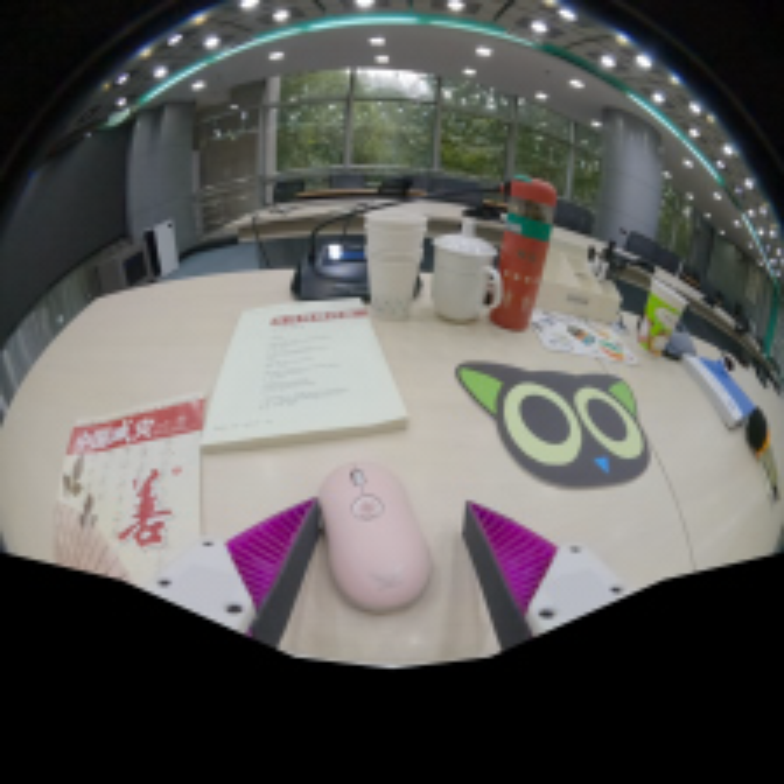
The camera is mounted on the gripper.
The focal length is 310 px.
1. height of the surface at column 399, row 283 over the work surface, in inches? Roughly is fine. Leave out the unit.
2
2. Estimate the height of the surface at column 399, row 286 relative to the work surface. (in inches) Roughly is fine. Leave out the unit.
2
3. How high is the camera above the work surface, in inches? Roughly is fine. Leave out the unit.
8
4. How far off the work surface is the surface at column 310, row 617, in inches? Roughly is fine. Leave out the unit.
0
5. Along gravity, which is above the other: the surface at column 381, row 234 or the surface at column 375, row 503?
surface at column 381, row 234
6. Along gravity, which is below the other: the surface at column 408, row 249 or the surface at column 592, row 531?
surface at column 592, row 531
